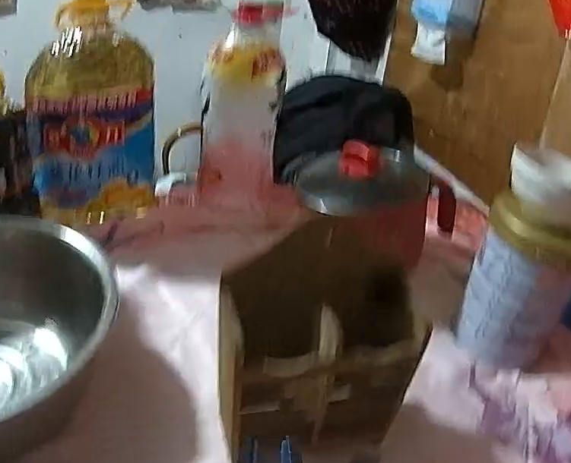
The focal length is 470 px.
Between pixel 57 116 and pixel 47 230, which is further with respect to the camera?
pixel 57 116

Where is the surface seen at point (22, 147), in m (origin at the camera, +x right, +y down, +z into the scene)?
(-0.271, -0.101, 0.433)

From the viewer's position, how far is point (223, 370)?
1.103 feet

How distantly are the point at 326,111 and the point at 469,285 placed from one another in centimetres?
69.0

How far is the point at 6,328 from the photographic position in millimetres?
422

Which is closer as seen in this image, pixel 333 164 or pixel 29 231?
pixel 29 231

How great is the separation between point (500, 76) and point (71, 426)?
94.8 cm

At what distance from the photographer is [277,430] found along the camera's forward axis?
0.332m

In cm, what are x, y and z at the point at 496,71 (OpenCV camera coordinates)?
(43.3, -35.4, 87.2)

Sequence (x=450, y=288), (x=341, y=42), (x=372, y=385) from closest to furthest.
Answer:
(x=372, y=385), (x=450, y=288), (x=341, y=42)

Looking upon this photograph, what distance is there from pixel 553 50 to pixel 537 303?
0.543 m

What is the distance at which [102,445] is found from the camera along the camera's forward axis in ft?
1.120

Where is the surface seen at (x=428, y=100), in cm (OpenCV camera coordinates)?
(35.6, -34.4, 112.2)

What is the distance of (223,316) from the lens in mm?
312

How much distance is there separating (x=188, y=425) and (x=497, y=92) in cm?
86.2

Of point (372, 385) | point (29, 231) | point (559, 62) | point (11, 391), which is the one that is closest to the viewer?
point (372, 385)

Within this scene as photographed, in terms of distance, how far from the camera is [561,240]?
0.420 m

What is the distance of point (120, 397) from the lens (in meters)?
0.390

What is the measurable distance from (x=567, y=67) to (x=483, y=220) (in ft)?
1.089

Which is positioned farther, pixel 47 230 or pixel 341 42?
pixel 341 42

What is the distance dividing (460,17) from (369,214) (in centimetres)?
67.5

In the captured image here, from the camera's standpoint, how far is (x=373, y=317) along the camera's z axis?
1.183 feet

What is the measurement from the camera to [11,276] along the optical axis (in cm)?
42.7
